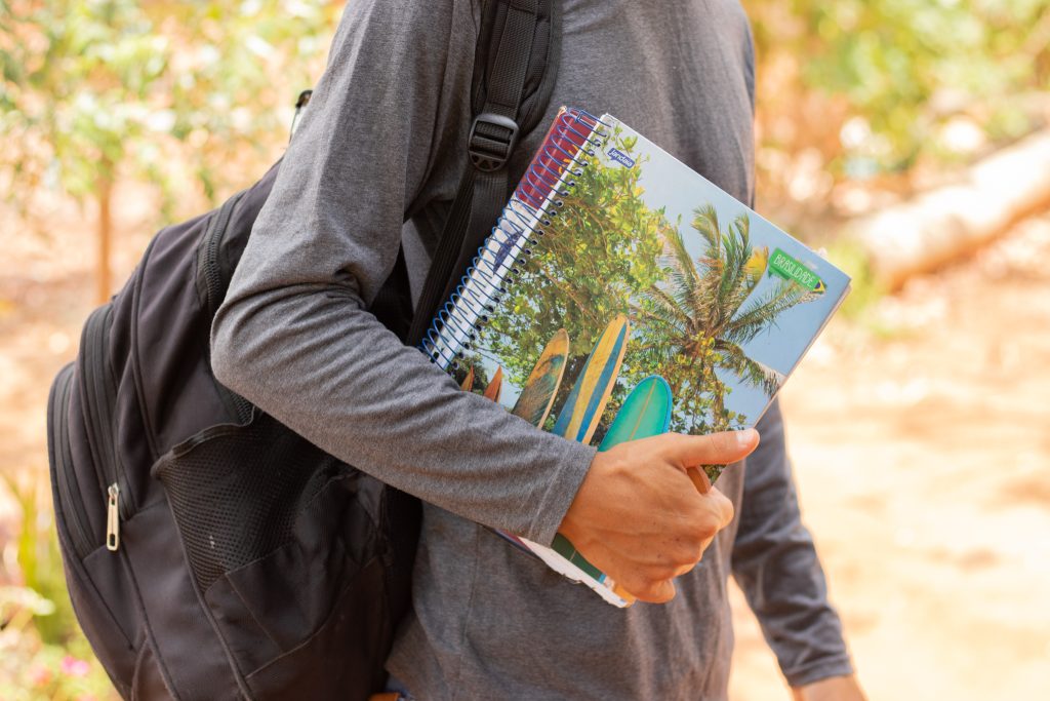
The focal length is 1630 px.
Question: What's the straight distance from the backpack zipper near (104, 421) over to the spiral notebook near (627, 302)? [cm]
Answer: Roughly 38.3 centimeters

